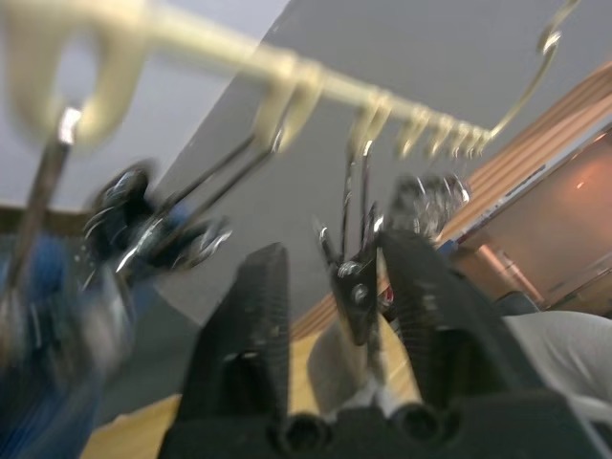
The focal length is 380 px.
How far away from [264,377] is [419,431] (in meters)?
0.027

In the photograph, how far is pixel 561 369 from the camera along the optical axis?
84.8cm

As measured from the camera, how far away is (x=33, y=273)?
0.356 feet

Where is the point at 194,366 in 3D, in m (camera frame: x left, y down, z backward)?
(0.021, 0.026, -0.070)

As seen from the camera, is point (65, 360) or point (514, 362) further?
point (65, 360)

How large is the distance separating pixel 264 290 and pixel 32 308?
0.215ft

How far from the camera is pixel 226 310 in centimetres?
7.9

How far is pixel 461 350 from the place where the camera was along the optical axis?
6.7 cm

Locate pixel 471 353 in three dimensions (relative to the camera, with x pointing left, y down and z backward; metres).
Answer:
(-0.029, 0.023, -0.066)

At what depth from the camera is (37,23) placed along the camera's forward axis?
0.069 meters

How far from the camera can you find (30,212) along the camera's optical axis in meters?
0.079

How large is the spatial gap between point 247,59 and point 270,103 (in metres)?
0.028

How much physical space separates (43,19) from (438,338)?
93mm

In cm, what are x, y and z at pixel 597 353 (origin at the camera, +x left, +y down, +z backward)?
(-63.9, 28.3, -82.2)

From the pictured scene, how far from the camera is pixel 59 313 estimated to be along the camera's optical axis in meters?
0.102

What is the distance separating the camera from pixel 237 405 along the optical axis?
0.217ft

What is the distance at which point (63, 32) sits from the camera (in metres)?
0.071

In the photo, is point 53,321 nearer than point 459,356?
No

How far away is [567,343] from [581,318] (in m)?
0.074

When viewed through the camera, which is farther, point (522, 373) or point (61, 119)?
point (61, 119)

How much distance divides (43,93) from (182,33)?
0.031 meters
